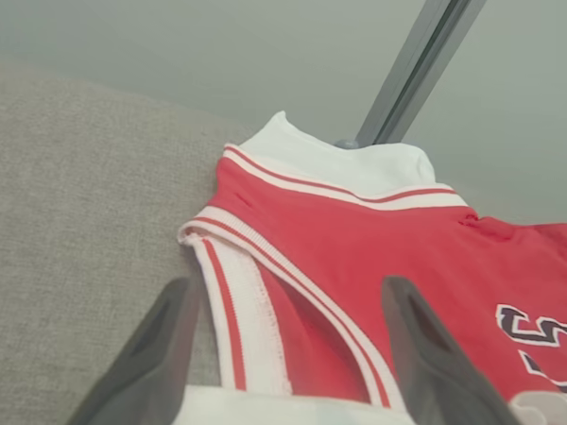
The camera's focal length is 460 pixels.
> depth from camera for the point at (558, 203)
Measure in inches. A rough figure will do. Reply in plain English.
30 inches or so.
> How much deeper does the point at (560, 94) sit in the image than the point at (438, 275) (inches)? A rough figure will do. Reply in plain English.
Close to 17 inches.
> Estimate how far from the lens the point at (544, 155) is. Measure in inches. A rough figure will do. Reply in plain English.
28 inches, roughly.
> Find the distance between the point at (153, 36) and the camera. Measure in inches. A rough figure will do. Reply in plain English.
Estimated at 22 inches.
